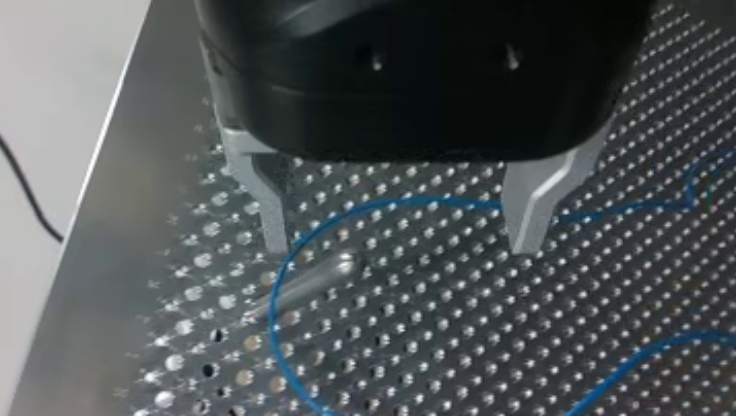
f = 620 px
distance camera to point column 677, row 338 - 49.5 cm
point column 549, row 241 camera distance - 47.1 cm
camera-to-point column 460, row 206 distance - 44.4 cm
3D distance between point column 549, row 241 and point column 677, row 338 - 13.3 cm
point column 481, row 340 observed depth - 42.2 cm
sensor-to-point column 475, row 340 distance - 42.0 cm
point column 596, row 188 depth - 50.3 cm
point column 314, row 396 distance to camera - 36.9 cm
